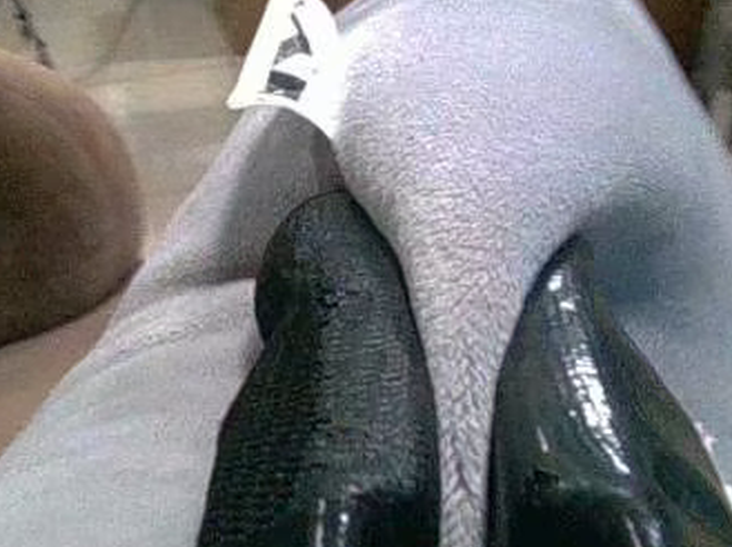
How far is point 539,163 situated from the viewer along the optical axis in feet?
0.254

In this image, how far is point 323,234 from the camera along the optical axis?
0.074 metres

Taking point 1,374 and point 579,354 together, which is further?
point 1,374

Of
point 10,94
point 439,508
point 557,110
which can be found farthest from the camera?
point 10,94

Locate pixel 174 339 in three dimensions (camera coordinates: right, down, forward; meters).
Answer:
(-0.023, 0.008, 0.108)

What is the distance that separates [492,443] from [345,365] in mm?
12

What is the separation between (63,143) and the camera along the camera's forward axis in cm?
76.7

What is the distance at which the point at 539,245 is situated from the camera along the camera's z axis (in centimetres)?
7.3

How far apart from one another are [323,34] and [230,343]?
39 mm

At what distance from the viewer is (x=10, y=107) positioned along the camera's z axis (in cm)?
74.1

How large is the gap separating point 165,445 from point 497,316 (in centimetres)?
3.9

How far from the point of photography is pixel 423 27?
0.095 m

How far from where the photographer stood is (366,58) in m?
0.094

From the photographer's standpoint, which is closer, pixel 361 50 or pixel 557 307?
pixel 557 307

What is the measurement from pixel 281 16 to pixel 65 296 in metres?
0.732

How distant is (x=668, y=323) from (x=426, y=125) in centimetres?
3.7

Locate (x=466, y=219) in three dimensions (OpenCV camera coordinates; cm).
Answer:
(0.8, -0.4, 7.2)

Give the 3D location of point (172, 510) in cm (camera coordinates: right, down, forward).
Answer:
(-1.7, 2.1, 8.2)

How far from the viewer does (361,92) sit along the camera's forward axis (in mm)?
89

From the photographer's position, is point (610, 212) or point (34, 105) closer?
point (610, 212)

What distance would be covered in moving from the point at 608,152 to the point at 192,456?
0.156 ft

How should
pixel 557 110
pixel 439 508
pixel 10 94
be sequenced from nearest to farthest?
1. pixel 439 508
2. pixel 557 110
3. pixel 10 94

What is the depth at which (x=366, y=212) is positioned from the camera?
79 millimetres
